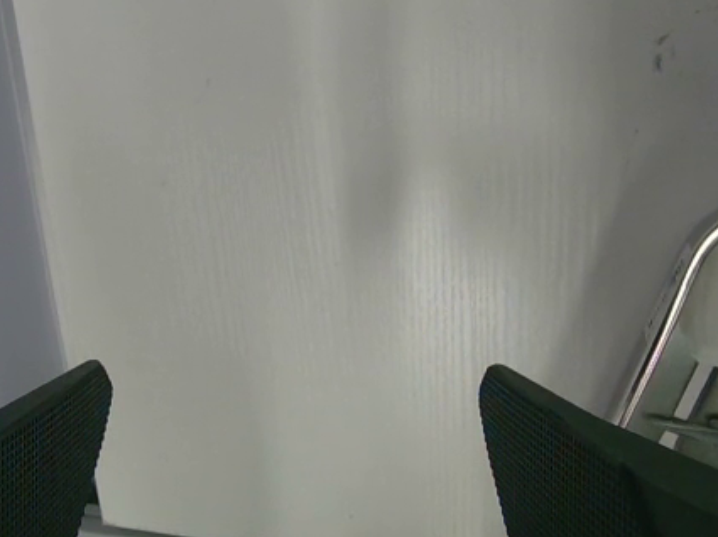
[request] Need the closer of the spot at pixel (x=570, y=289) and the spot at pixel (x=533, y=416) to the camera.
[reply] The spot at pixel (x=533, y=416).
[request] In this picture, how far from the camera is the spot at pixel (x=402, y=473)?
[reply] 32.1cm.
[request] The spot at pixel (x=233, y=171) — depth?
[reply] 30.5cm.
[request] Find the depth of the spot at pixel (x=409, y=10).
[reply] 27.1cm.
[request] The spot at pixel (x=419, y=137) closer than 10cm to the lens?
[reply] No.
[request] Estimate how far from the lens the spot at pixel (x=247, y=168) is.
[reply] 30.3cm.
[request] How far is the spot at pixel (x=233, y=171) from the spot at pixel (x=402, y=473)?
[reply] 16.6cm.
